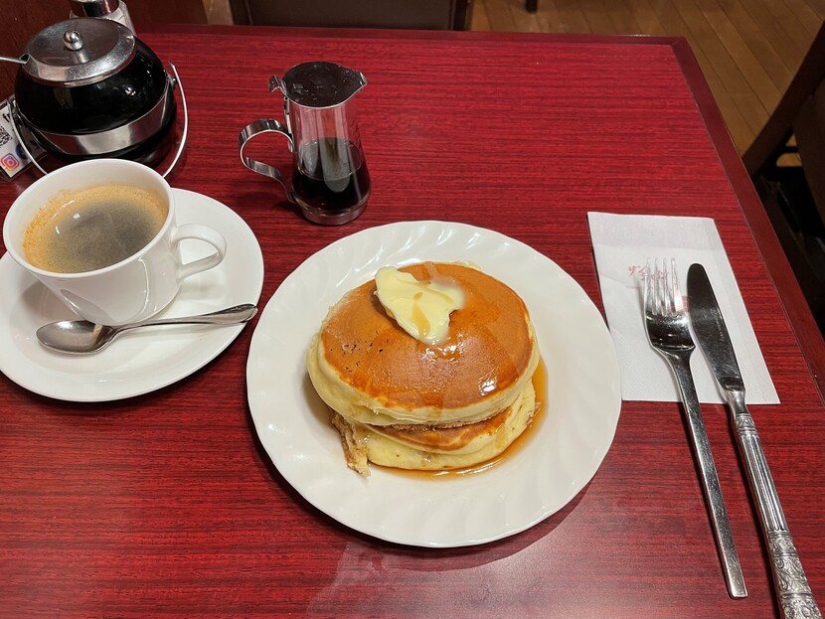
Query: wondering how long the stainless steel spoon is
(1) 22.4 cm
(2) 3.5 cm
(3) 12.1 cm
(4) 6.6 cm
Result: 3
Query: What would a ruler say the silver fork is, lengthwise?
(1) 13.0 cm
(2) 8.4 cm
(3) 20.0 cm
(4) 5.5 cm
Result: 3
Query: Longest visible extent of the top pancake near <418, 368>?
(1) 11.3 cm
(2) 17.7 cm
(3) 7.2 cm
Result: 1
Query: Is the paper napkin more than 10 cm in width?
(1) No
(2) Yes
Result: 1
Query: how far between the paper napkin near <627, 312> and the silver fork near <677, 358>
(1) 5.9 cm
(2) 4.2 cm
Result: 2
Query: Which is more close to camera, the silver fork or the white ceramic plate near <446, 496>?
(1) the white ceramic plate
(2) the silver fork
Result: 1
